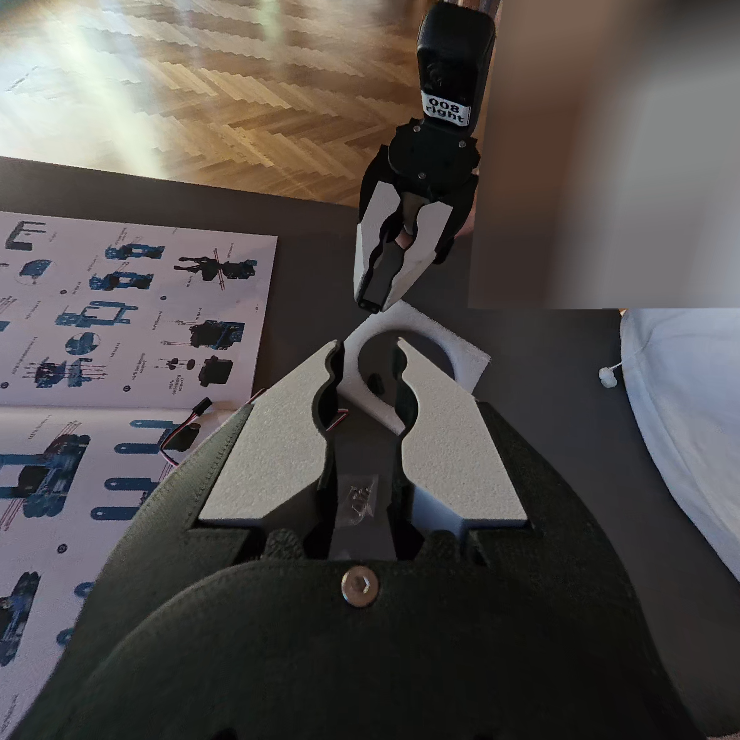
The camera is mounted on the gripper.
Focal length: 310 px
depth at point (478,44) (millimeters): 178
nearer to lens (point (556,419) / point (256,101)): point (556,419)
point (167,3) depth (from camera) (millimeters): 3231
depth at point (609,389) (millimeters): 312
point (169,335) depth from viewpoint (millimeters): 276
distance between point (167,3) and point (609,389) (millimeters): 5361
